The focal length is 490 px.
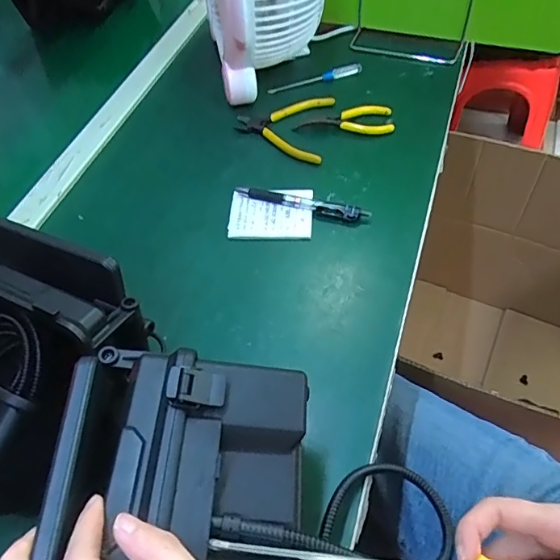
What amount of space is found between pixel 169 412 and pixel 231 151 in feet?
1.26

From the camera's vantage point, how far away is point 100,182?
1.872ft

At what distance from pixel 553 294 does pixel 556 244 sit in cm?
15.9

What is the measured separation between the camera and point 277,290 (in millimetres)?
470

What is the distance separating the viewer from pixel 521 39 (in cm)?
58.8

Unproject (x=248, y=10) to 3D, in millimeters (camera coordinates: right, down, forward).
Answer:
(-34, -285, 520)

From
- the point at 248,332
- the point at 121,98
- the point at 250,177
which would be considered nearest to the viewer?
the point at 248,332

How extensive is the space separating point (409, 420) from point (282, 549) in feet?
1.01

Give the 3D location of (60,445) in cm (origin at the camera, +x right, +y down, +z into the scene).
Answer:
(-11.6, 8.7, 25.9)

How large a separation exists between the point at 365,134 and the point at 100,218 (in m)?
0.32

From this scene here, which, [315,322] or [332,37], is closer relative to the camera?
[315,322]

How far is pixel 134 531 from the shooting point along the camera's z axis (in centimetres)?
23.3

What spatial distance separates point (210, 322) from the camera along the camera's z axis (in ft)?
1.49

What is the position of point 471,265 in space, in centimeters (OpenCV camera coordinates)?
(44.1, -3.4, 113.0)

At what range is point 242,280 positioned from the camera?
0.47 metres

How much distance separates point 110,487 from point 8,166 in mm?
928

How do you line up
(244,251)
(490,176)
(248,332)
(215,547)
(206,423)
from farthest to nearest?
1. (490,176)
2. (244,251)
3. (248,332)
4. (206,423)
5. (215,547)

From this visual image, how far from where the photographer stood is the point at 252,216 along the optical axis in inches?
20.53

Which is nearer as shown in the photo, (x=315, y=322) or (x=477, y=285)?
(x=315, y=322)

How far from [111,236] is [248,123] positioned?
21.8 cm

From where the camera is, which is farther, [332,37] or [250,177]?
[332,37]

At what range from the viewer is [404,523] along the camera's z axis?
51.0 cm

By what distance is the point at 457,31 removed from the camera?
64.0 cm
